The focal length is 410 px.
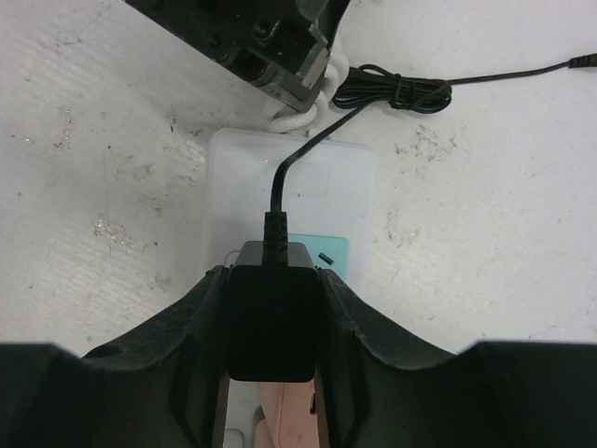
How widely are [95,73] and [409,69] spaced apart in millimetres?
161

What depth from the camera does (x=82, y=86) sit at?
185 mm

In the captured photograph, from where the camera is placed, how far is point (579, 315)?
267 mm

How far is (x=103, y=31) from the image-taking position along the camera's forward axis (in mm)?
185

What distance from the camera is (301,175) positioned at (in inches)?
7.20

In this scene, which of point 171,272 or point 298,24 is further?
point 171,272

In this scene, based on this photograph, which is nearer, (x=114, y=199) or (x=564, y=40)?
(x=114, y=199)

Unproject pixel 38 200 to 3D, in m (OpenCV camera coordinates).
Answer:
(-0.123, -0.011, 0.185)

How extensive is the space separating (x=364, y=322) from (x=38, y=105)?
18.0 centimetres

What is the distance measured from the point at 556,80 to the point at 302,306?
0.742 ft

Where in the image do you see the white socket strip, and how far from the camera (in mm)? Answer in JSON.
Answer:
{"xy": [246, 177], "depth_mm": 177}

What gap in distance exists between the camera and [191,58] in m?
0.196

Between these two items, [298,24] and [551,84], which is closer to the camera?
[298,24]

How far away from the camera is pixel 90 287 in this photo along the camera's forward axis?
0.194 m

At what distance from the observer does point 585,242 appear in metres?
0.262

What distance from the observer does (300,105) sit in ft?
0.568

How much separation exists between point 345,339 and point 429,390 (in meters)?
0.038

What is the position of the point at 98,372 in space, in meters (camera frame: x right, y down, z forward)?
(-0.021, 0.016, 0.042)

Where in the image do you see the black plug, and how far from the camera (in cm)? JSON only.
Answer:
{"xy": [272, 327], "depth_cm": 12.1}
